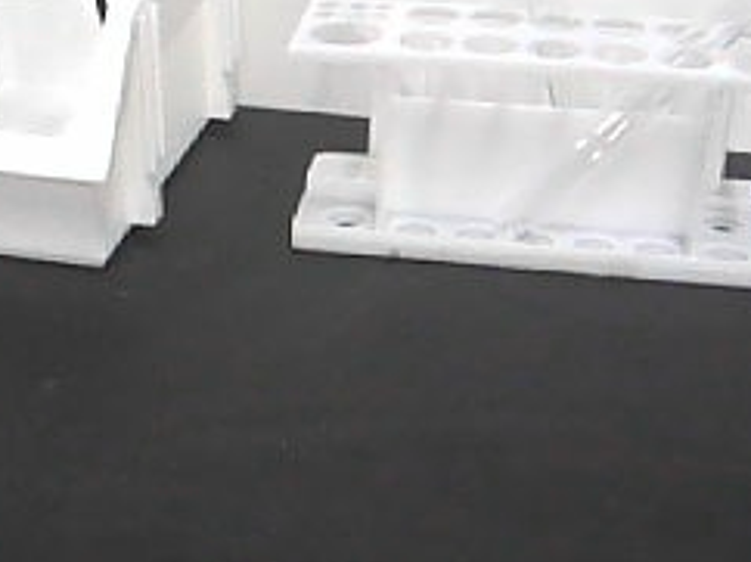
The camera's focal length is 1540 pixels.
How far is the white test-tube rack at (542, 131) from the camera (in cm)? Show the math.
Real span ~ 11.0 cm
Endpoints: (532, 268), (551, 14)
Apparent span = sqrt((551 - 532)**2 + (268 - 14)**2) = 255 px
Depth = focal length * real span / apparent span = 1540 * 11.0 / 255 = 66.4 cm
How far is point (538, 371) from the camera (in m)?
0.623
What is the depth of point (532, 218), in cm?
70.7
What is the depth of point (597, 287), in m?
0.683
